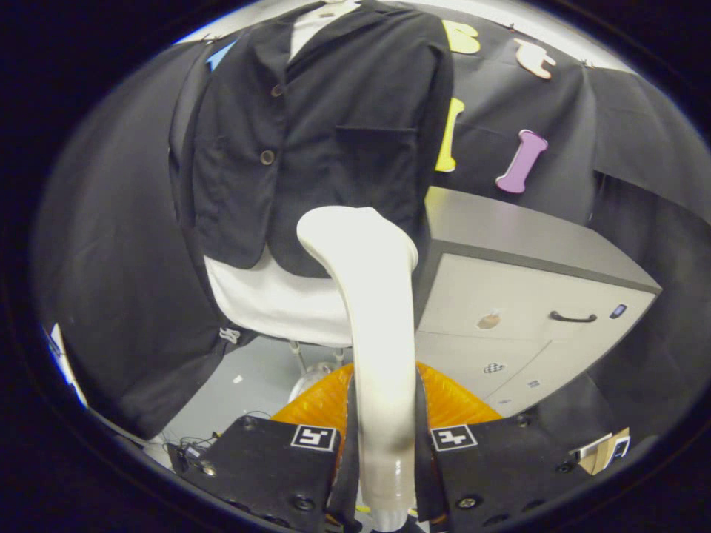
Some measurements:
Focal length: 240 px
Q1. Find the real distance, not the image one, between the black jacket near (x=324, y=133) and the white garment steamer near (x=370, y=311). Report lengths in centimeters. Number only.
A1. 26.9

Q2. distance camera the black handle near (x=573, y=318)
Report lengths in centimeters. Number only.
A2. 26.9

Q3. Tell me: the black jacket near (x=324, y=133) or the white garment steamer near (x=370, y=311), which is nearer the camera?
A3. white garment steamer

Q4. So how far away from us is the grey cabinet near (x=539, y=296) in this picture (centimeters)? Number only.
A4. 25.2

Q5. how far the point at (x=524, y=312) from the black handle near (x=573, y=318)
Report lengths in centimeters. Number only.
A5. 12.5

